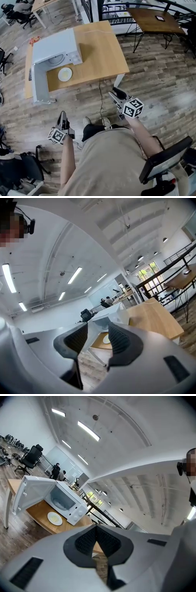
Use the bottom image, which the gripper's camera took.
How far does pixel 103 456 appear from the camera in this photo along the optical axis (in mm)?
3492

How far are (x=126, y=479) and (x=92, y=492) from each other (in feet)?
12.016

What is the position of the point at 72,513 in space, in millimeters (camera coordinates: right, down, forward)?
(-253, 198, 530)

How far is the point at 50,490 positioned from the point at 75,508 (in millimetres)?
308

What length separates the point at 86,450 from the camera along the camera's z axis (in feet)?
13.543

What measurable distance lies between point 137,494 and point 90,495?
14.395 ft

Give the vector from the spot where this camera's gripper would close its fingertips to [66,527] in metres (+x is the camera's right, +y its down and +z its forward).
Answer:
(-0.295, 0.258, 0.344)

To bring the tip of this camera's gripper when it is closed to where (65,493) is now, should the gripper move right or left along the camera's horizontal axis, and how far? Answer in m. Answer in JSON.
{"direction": "left", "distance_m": 0.305}

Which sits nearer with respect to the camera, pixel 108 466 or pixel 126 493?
pixel 108 466

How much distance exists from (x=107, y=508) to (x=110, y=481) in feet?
10.075

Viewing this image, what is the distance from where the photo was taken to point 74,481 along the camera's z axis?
5.188 m

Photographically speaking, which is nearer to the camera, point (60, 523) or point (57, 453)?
point (60, 523)

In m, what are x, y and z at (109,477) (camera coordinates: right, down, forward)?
(0.463, -0.642, 2.225)

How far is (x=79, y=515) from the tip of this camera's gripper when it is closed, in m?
0.477

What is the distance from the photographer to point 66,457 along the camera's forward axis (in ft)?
14.771

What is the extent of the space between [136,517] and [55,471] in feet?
24.525

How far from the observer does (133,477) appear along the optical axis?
308.3cm

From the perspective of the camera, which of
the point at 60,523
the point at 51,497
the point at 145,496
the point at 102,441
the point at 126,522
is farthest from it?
the point at 126,522

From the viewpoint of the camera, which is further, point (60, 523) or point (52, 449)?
point (52, 449)

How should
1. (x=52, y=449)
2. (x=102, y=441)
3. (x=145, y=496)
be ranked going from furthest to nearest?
(x=52, y=449), (x=145, y=496), (x=102, y=441)

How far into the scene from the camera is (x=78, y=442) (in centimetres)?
369.6

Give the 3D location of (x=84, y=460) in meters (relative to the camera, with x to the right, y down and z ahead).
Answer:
(-1.044, -2.761, 4.235)

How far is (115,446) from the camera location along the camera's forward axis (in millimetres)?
2312

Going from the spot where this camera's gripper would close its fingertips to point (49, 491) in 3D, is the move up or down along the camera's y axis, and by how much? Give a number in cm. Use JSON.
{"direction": "up", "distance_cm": 7.7}

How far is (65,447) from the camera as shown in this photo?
4155 mm

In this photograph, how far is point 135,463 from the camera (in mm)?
1202

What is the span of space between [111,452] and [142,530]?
7.234 metres
